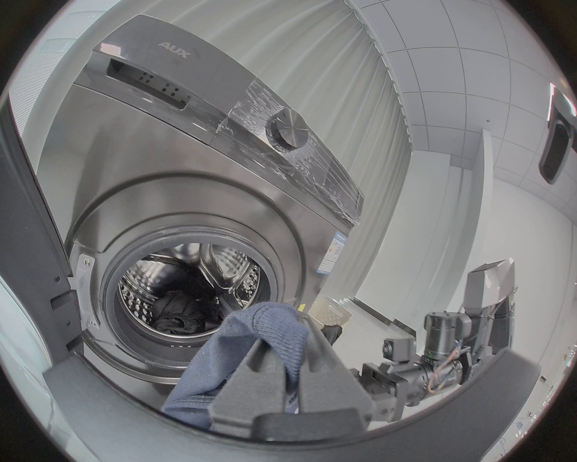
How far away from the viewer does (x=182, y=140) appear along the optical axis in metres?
0.136

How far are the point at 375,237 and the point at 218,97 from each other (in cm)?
221.4

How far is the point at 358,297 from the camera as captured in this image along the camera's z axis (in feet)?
7.245

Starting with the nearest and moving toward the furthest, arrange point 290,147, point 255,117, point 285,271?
point 255,117, point 290,147, point 285,271

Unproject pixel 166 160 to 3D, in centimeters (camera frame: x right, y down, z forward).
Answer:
(-13.3, -7.6, 13.5)

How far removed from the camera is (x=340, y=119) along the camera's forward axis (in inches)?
36.27

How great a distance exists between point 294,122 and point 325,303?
1.042 m

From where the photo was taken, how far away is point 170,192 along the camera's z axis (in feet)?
0.504

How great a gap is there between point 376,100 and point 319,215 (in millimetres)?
1633

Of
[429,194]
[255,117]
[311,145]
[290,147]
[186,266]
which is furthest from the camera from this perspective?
[429,194]

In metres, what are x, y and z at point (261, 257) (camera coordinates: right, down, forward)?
(-0.044, 0.044, 0.255)

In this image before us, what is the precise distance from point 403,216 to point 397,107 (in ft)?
4.960

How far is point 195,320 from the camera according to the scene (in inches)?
14.48

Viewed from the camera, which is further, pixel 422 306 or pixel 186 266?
pixel 422 306

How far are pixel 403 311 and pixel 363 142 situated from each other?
2253 millimetres

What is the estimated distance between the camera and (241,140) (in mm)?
171

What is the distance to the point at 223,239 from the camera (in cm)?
20.7

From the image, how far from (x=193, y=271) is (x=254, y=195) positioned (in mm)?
418

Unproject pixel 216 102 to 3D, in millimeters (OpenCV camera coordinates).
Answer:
(-80, -142, 134)

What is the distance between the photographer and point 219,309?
1.545ft

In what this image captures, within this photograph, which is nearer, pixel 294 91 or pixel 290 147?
pixel 290 147

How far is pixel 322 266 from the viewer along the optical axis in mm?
371

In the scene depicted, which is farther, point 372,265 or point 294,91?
point 372,265
